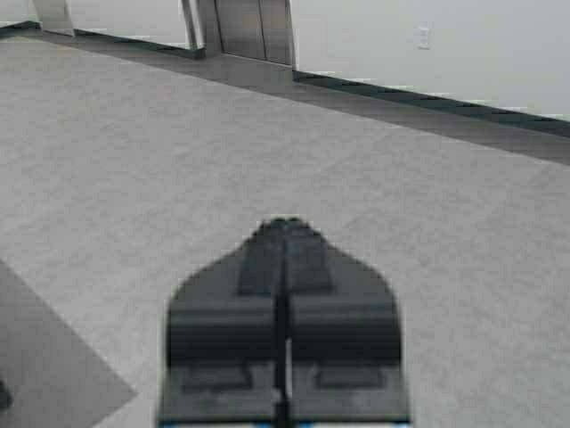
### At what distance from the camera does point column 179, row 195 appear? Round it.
About 2.7 meters.

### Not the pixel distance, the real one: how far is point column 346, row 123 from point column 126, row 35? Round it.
3.1 meters or so.

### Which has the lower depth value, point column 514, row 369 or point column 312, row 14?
Point column 514, row 369 sits closer.

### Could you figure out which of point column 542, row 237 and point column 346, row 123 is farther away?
Point column 346, row 123 is the farther one.

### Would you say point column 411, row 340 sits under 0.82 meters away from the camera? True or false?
false

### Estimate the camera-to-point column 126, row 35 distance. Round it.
It's roughly 5.5 meters from the lens.

